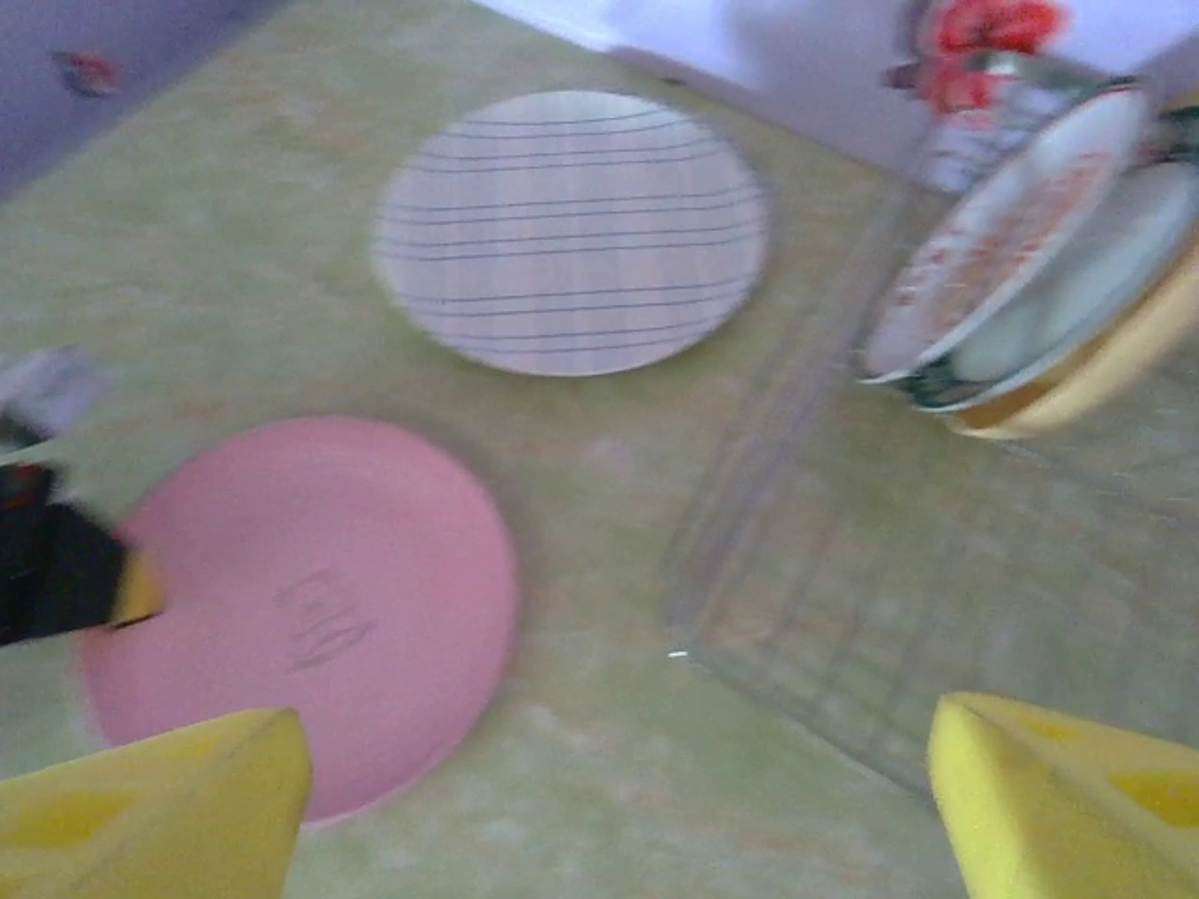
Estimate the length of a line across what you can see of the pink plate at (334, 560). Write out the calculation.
Physical span ~ 20.2 cm
Opposite edges: (132, 537), (497, 681)
Span in pixels = sqrt((497 - 132)**2 + (681 - 537)**2) = 392 px
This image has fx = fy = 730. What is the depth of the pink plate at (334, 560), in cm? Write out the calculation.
Distance from the camera = focal length * physical span / span in pixels = 730 * 20.2 / 392 = 37.6 cm
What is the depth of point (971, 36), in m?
0.435
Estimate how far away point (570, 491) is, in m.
0.415
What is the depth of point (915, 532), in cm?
40.3
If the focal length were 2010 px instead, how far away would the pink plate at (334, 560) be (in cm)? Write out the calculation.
Distance from the camera = focal length * physical span / span in pixels = 2010 * 20.2 / 392 = 103.6 cm
